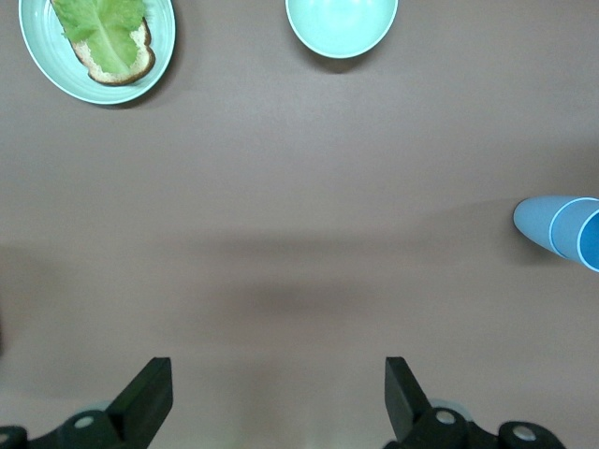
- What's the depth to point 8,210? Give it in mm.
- 536 mm
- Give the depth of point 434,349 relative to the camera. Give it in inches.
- 22.8 in
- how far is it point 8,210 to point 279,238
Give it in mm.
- 406 mm
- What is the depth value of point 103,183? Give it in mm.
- 527 mm
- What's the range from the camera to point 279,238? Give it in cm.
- 54.2 cm
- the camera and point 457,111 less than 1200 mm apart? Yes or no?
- yes
